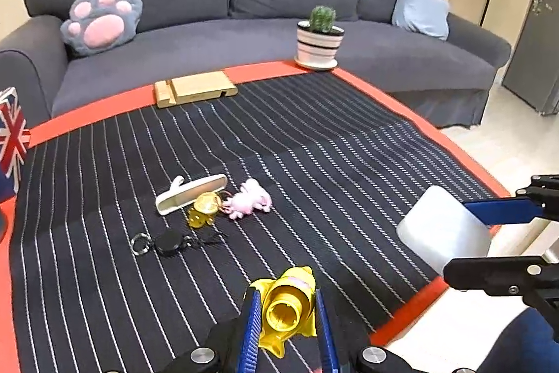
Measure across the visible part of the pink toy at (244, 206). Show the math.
Physical size ≈ 4.3 cm
Opposite edges: (231, 219), (264, 189)
Size in the image = sqrt((264 - 231)^2 + (219 - 189)^2) = 45 px
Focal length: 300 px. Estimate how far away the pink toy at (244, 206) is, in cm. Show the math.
Depth = focal length * physical size / size in the image = 300 * 4.3 / 45 = 28.7 cm
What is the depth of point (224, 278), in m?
0.241
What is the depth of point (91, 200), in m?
0.276
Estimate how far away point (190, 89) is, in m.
0.427
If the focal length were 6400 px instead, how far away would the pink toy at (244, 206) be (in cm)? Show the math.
Depth = focal length * physical size / size in the image = 6400 * 4.3 / 45 = 611.6 cm
